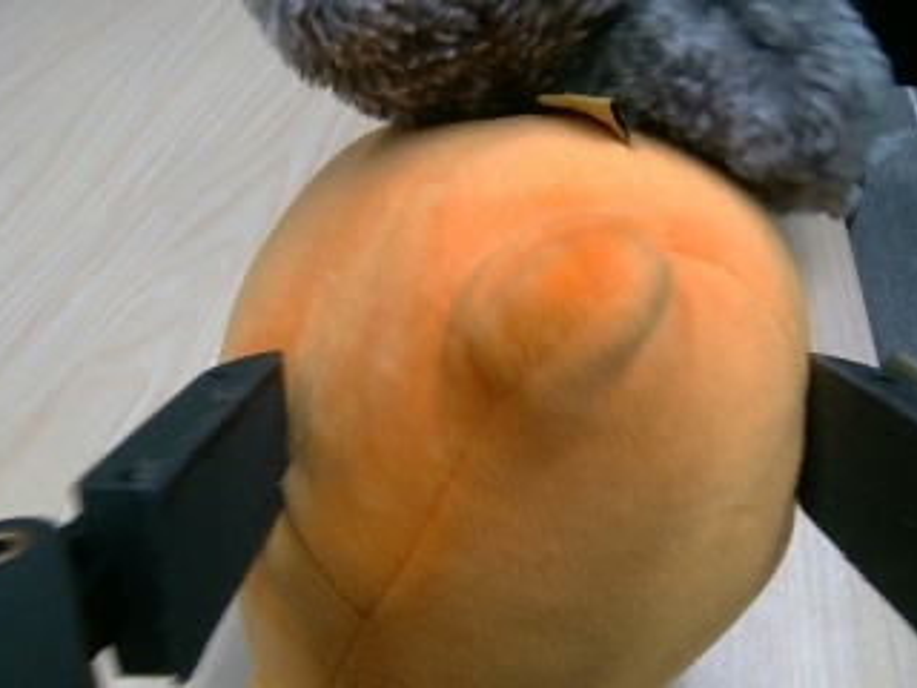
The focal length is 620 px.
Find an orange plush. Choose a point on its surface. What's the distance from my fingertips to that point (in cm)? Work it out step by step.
Where the fingertips would meet: pixel (540, 380), depth ~ 11.2 cm
Orange plush: pixel (520, 293), depth ~ 6.9 cm
Forward = object depth - fingertip depth = 6.9 - 11.2 = -4.3 cm
Right of the fingertips ~ -0.6 cm
Down from the fingertips ~ -1.2 cm
Total distance = sqrt(forward**2 + right**2 + down**2) = sqrt((-4.3)**2 + (-0.6)**2 + (-1.2)**2) = 4.5 cm
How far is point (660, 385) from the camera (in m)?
0.071
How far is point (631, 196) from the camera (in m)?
0.088
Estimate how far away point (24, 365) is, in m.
0.208
